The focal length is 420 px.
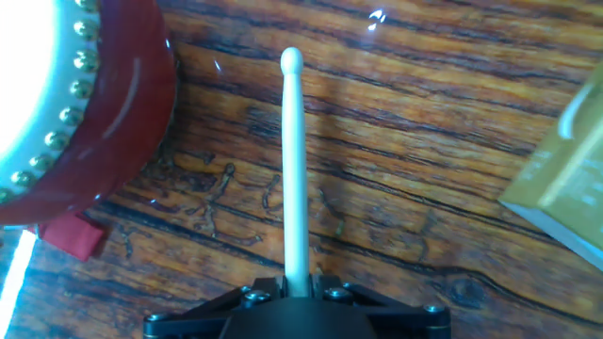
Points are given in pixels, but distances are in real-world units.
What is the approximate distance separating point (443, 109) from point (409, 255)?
0.099 m

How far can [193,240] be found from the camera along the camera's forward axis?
30.1 centimetres

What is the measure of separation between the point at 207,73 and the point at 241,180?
80 mm

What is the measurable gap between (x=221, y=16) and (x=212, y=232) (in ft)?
0.501

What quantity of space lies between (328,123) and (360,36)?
63 millimetres

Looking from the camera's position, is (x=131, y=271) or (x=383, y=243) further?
(x=131, y=271)

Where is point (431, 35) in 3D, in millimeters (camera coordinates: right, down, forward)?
(84, -87, 284)

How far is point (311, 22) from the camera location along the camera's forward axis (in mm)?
294

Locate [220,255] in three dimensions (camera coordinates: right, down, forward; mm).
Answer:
(-59, 63, 298)

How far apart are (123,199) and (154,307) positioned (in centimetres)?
8.0

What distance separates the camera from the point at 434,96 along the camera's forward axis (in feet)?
0.927

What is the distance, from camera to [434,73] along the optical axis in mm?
283

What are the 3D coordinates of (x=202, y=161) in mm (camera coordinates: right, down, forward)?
(-73, -3, 302)

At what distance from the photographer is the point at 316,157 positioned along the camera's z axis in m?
0.291

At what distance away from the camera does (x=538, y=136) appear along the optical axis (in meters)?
0.274

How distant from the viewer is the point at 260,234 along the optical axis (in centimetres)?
29.5

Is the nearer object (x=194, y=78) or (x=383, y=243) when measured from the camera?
(x=383, y=243)

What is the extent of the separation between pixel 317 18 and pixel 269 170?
11.0 centimetres

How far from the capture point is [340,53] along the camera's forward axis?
29.1 centimetres

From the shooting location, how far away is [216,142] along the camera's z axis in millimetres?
301
